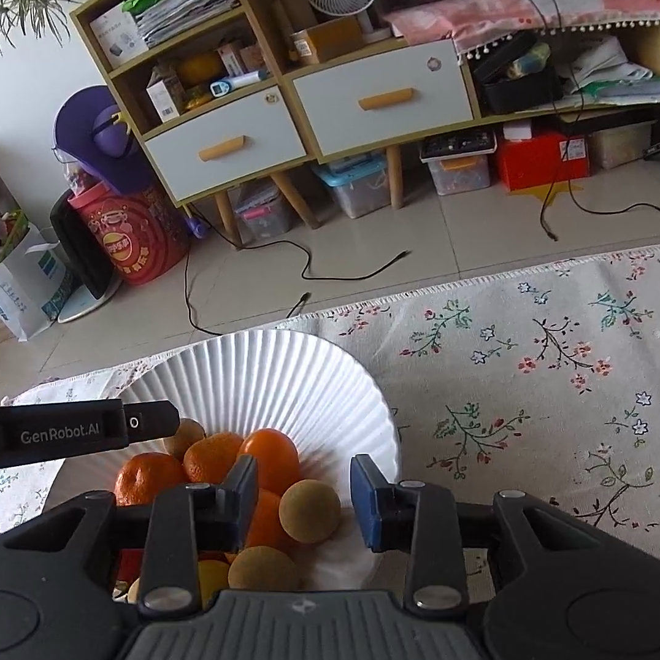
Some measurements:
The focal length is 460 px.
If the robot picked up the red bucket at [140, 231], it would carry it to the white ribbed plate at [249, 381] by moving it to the right in the frame.
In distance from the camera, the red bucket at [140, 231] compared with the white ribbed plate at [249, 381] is farther.
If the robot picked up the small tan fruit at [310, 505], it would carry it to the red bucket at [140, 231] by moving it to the left in the frame.
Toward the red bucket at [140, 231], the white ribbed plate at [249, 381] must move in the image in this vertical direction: up.
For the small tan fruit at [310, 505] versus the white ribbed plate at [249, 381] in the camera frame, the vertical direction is down.
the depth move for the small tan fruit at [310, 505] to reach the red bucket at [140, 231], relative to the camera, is farther
